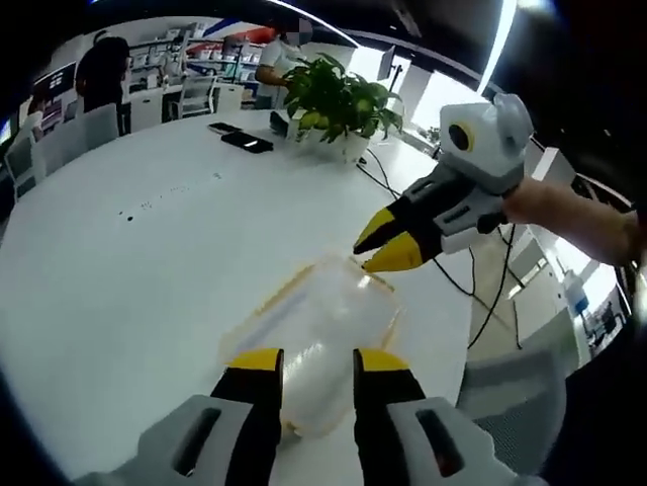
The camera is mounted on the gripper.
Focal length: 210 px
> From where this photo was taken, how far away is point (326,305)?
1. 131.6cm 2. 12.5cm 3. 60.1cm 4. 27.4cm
4
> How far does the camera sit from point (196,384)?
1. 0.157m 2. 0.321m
1
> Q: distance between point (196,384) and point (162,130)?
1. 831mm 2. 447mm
1
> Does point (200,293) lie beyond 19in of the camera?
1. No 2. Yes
1
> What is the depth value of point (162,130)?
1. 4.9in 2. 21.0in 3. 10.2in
2
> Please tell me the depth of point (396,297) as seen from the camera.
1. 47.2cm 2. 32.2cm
2
